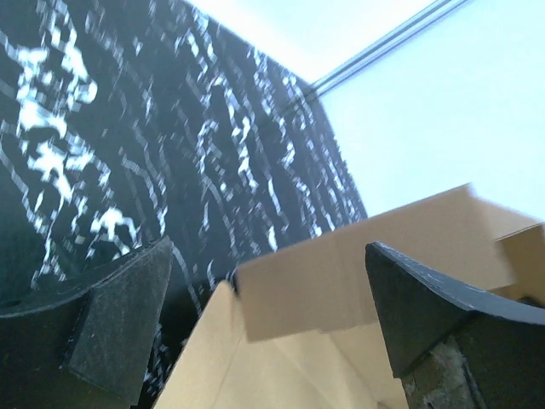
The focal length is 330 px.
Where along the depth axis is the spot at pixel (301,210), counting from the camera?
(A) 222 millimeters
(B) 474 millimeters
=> B
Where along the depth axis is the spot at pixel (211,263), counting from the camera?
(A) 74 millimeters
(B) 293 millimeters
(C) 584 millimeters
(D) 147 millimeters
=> B
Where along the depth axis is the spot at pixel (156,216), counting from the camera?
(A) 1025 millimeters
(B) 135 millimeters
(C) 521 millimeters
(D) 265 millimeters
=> D
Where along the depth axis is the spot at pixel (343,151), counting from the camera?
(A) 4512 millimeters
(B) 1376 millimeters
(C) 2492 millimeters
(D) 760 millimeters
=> D
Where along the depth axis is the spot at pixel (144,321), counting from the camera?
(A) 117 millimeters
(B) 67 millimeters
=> A
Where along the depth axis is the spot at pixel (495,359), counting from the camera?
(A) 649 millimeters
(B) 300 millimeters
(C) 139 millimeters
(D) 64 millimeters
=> D
